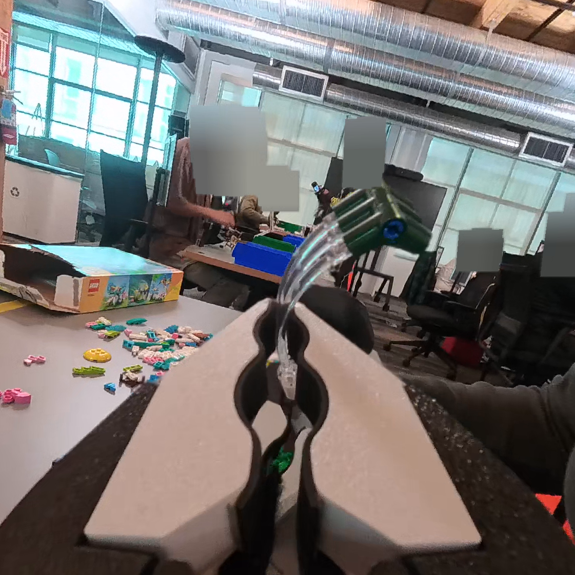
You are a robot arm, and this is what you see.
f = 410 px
1. Say how far the surface at 551,339 is from the surface at 192,538.
1. 6.246 m
2. 2.823 m
3. 4.199 m
2
2. When you look at this photo, can you tell me which of the two, the surface at 443,482 or the surface at 551,339, is positioned farther away from the camera that took it?
1. the surface at 551,339
2. the surface at 443,482
1
3. Please compute the straight-line distance between the surface at 291,496 and the surface at 435,358.
1. 7.504 m
2. 13.551 m
3. 4.156 m
3
